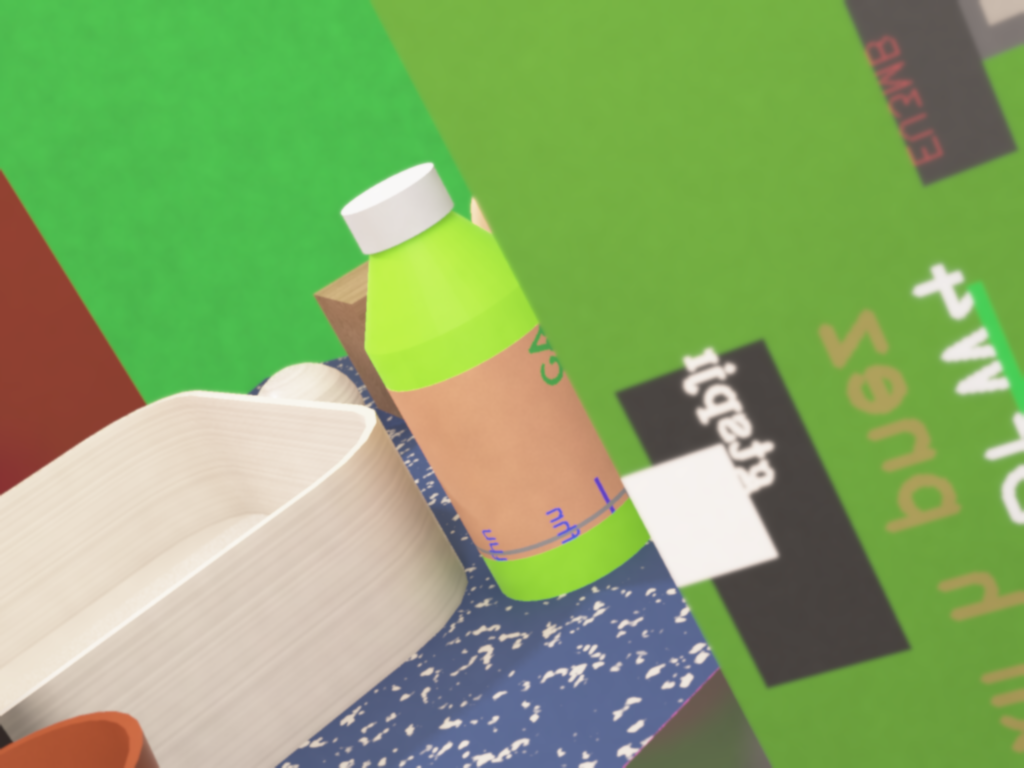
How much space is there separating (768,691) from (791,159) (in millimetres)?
79

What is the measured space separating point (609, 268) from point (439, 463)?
0.277 meters

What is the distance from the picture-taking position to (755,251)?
0.673ft

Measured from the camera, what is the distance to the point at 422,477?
0.637 m

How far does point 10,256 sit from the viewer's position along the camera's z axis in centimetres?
93.2

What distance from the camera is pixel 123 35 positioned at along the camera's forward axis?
12.437ft

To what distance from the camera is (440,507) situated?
59.9 centimetres

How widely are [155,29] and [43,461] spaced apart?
307.9 centimetres

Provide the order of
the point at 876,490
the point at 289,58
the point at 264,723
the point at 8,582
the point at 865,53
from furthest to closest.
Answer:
the point at 289,58
the point at 8,582
the point at 264,723
the point at 876,490
the point at 865,53

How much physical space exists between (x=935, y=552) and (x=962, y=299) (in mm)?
37

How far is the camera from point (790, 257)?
0.671ft

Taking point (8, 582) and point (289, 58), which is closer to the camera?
point (8, 582)

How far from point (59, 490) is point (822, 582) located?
505 millimetres

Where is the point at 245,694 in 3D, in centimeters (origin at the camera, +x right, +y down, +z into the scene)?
(-7.7, 8.9, 47.1)

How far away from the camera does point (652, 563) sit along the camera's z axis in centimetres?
47.7

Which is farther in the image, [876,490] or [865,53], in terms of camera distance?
[876,490]

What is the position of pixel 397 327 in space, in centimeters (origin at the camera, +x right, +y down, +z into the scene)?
(-3.3, -1.6, 46.5)

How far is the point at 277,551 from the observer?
47.5 centimetres

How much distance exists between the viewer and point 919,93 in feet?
0.629

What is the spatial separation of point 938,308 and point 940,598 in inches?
1.67

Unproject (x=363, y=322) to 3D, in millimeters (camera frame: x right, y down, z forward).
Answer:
(-62, -25, 678)

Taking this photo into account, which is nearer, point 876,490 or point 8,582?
point 876,490

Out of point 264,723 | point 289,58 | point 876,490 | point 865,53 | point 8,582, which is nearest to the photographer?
point 865,53
